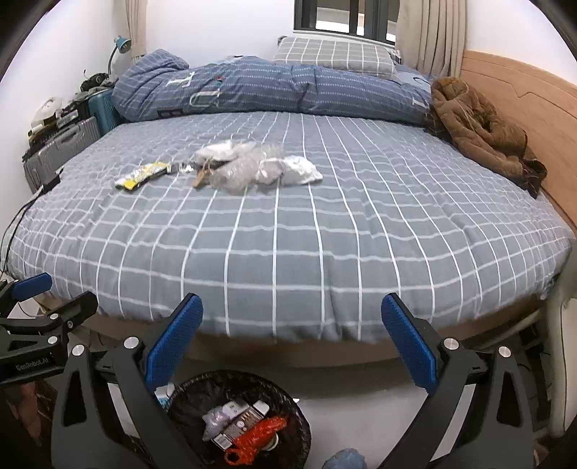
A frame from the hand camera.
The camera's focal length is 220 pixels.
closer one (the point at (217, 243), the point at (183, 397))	The point at (217, 243).
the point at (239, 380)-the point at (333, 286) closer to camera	The point at (333, 286).
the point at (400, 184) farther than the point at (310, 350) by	3.3 inches.
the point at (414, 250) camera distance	10.1 inches.
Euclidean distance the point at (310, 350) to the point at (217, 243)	8.0 inches.
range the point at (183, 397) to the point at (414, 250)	19.3 inches.
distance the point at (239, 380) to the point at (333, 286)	11.7 inches.
